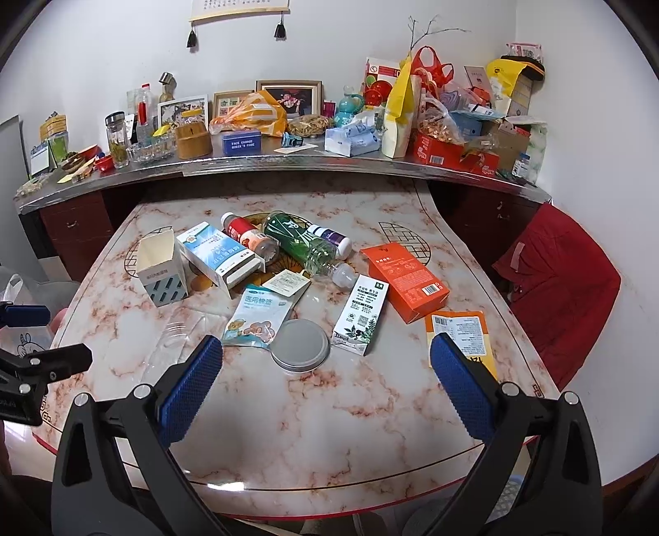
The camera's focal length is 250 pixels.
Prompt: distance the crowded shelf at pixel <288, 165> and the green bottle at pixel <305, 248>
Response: approximately 291 mm

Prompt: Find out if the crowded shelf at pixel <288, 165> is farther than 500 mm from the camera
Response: yes

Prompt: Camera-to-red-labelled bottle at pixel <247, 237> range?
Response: approximately 475 mm

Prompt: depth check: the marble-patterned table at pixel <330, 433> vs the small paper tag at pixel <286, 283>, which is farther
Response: the small paper tag

